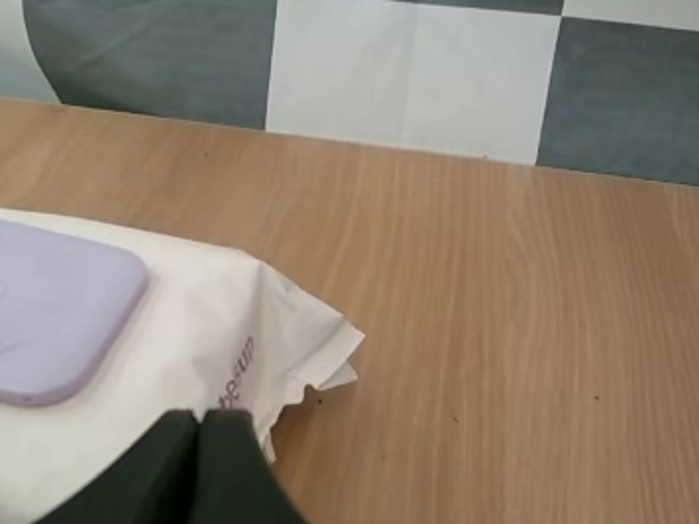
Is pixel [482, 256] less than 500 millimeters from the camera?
Yes.

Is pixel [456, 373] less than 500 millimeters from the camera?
Yes.

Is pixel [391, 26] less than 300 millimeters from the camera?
No.

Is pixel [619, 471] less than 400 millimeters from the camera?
Yes.

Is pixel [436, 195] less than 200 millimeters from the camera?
No.

